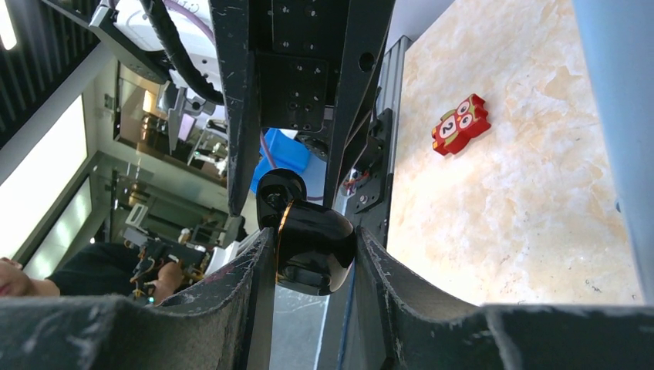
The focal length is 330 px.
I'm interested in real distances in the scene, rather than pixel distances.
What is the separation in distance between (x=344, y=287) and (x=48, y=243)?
5.47 metres

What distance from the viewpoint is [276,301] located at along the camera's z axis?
0.69 meters

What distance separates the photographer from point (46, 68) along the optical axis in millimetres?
3623

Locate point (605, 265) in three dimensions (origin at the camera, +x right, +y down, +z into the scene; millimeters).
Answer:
(183, 52, 217)

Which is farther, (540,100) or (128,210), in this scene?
(128,210)

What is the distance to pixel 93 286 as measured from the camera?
1.00 m

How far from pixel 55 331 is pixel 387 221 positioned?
45.5 cm

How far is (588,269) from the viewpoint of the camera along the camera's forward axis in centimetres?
22.5

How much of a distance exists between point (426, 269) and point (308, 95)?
0.816ft

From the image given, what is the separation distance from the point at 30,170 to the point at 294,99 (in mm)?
5033

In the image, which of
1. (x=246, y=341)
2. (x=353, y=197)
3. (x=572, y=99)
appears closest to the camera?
(x=246, y=341)

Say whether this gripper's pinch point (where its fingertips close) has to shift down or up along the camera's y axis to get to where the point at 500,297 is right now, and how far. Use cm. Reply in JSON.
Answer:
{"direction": "down", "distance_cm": 7.1}

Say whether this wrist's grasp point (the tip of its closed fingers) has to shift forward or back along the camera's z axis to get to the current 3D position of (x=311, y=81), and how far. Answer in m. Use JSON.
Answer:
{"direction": "forward", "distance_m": 0.044}

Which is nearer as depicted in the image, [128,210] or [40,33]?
[40,33]

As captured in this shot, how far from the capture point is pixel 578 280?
0.23 meters

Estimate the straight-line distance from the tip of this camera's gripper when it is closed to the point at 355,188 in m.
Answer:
0.44

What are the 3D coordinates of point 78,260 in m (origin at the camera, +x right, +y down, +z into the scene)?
(-0.791, 0.232, 1.048)

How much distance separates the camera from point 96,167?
4.86 meters

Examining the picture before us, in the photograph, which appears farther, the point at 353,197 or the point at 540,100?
the point at 353,197

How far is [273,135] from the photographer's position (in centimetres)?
94.1

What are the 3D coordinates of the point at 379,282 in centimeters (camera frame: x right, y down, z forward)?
(1.4, 2.5, 8.6)

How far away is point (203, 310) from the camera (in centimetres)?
6.0

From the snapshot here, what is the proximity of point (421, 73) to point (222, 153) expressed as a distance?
3136mm

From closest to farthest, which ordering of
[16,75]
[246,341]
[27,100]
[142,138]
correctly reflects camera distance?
1. [246,341]
2. [16,75]
3. [27,100]
4. [142,138]

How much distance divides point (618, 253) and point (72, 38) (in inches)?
200.96

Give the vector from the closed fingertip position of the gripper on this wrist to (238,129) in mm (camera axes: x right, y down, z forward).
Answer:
(-38, -48, 11)

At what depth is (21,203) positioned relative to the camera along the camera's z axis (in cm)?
392.5
